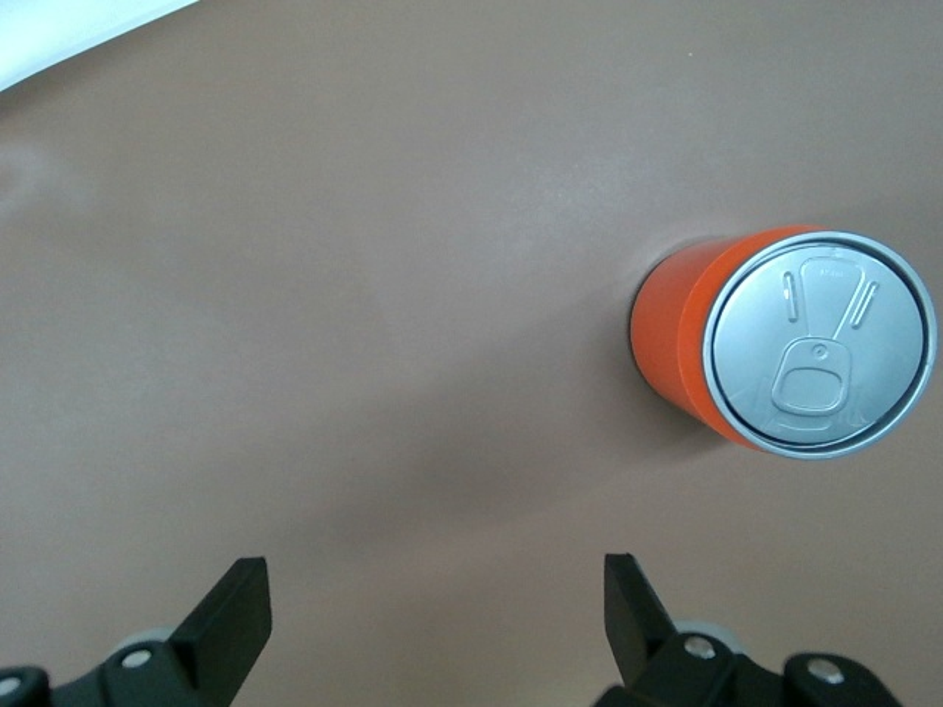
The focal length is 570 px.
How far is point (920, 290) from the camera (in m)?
0.397
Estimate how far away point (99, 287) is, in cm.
62.9
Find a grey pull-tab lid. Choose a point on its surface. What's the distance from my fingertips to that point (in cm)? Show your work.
Where the fingertips would meet: pixel (437, 563), depth ≈ 16.4 cm
Grey pull-tab lid: pixel (819, 342), depth ≈ 40.4 cm
Ahead = object depth - fingertip depth = 40.4 - 16.4 = 24.0 cm
Right of the fingertips ≈ 25.7 cm
Down from the fingertips ≈ -6.9 cm
Straight-line distance = √(ahead² + right² + down²) = √(24.0² + 25.7² + (-6.9)²) = 35.8 cm
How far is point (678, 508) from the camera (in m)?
0.632
